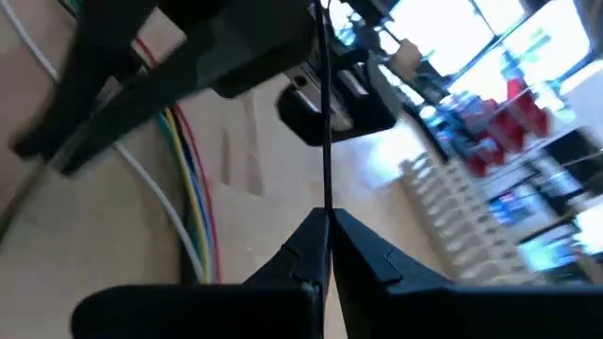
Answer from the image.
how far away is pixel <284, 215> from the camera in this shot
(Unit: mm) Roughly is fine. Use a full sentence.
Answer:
Measured from the camera, pixel <284, 215> is 156 millimetres away.
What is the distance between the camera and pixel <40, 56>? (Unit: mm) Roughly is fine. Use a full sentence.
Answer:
The depth of pixel <40, 56> is 113 millimetres.
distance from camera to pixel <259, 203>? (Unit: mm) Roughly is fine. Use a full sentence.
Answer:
The distance between the lens and pixel <259, 203> is 149 millimetres.
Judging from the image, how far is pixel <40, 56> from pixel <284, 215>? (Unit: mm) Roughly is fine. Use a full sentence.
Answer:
Pixel <284, 215> lies at a distance from pixel <40, 56> of about 118 millimetres.
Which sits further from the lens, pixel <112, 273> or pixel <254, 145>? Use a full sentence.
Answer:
Comparing pixel <112, 273> and pixel <254, 145>, the more distant object is pixel <254, 145>.
